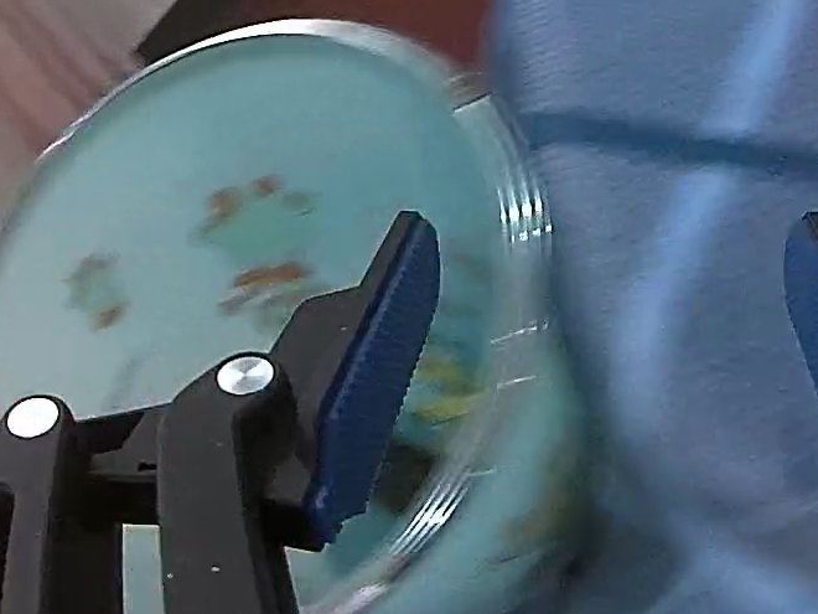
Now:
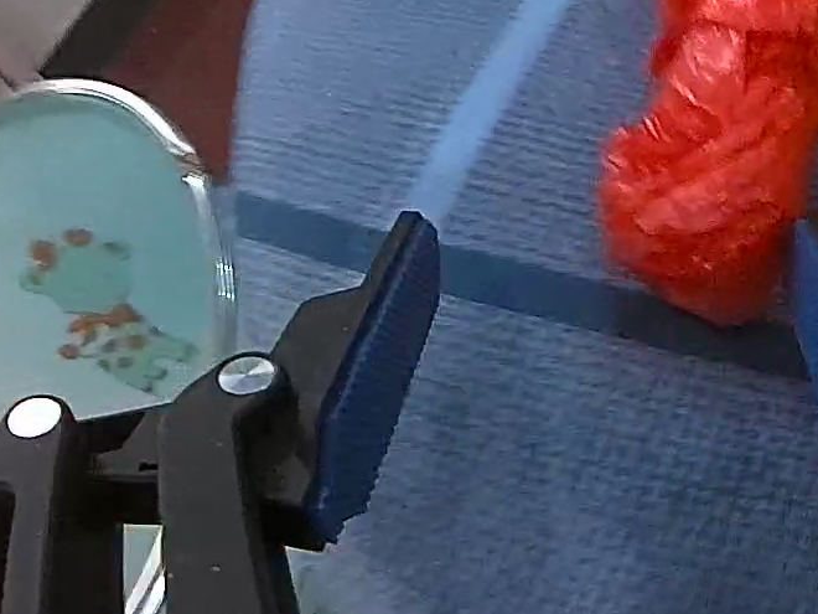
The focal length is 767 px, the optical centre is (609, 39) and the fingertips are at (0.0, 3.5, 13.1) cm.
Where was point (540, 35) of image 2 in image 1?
out of view
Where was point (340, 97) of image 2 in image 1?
[635, 29]
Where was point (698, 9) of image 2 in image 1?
out of view
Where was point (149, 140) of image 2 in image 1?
[387, 76]
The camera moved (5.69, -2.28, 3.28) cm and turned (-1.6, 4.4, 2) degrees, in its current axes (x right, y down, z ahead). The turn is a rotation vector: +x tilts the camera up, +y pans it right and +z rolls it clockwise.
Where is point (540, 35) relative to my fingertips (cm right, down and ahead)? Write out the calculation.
In image 1: out of view, so can't triangulate
Estimated depth ≈ 18.9 cm
Right of the camera = (x − centre x) × depth ÷ focal length = (540 − 609) × 18.9 ÷ 767 = -1.7 cm
Down from the camera = (y − centre y) × depth ÷ focal length = (35 − 39) × 18.9 ÷ 767 = -0.1 cm
Offset = (right, down, depth) − fingertips = (-1.7, -0.1, 18.9) − (0.0, 3.5, 13.1) = (-1.7, -3.6, 5.8) cm
Would the fingertips close on that exact spot? no
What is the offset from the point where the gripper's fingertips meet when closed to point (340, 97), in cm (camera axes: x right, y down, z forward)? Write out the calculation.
In image 1: (635, 29)
Lens distortion: small
Without the rotation = (635, 29) rotated by (1.6, -4.4, -2) degrees = (575, 8)
Parallax in x = 575 − 340 = 235 px
Pixels from centre = 575 − 609 = -34 px
Depth = (focal length × move right − pixels from centre × move ahead) ÷ parallax = (767 × 5.69 − (-34) × 3.28) ÷ 235 = (4364.23 − (-111.52)) ÷ 235 = 4475.75 ÷ 235 = 19.0 cm
Right of the camera ≈ -7.0 cm
Down from the camera ≈ 1.5 cm
Offset = (right, down, depth) − fingertips = (-7.0, 1.5, 19.0) − (0.0, 3.5, 13.1) = (-7.0, -2.0, 5.9) cm
Would the fingertips close on that exact spot? no
